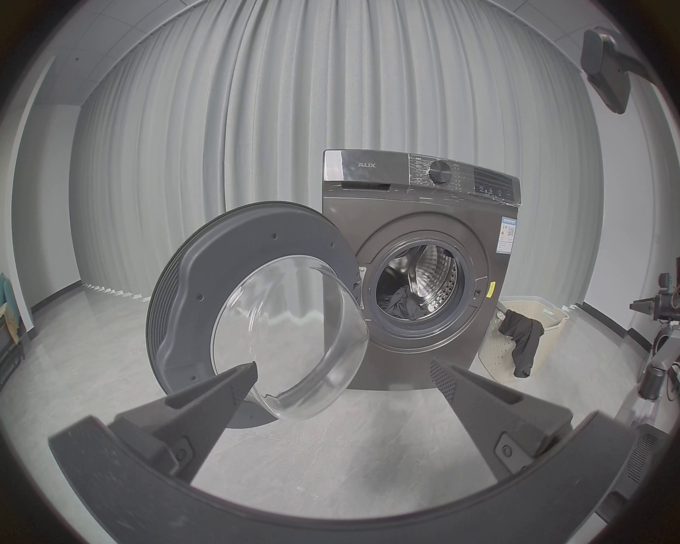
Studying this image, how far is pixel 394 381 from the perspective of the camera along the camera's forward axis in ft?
2.092

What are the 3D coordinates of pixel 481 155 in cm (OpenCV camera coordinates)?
(88.6, -72.5, 84.8)

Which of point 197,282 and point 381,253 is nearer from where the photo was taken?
point 197,282

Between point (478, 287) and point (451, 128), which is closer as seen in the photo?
point (478, 287)

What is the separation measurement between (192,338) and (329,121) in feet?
3.463

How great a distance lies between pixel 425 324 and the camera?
0.590 metres

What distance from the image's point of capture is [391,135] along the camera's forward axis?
0.827 metres

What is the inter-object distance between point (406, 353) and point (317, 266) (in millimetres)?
475

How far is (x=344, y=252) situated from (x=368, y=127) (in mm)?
806

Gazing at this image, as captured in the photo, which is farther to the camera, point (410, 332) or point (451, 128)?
point (451, 128)

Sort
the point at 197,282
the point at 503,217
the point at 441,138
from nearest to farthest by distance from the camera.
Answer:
the point at 197,282, the point at 503,217, the point at 441,138

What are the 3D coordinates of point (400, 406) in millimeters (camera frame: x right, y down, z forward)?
(236, 531, 599)

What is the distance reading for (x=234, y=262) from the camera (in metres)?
0.219

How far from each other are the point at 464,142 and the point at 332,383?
130.1 cm

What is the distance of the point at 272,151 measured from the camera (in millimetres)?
868

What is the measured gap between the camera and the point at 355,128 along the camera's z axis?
2.669 ft

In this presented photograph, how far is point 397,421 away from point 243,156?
144.7 centimetres

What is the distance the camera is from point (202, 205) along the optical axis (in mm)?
929

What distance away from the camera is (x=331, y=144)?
2.747 feet

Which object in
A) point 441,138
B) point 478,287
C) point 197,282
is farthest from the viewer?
point 441,138

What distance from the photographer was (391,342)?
582 mm

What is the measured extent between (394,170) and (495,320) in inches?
32.43

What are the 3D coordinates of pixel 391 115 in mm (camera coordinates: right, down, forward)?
(278, -843, 787)
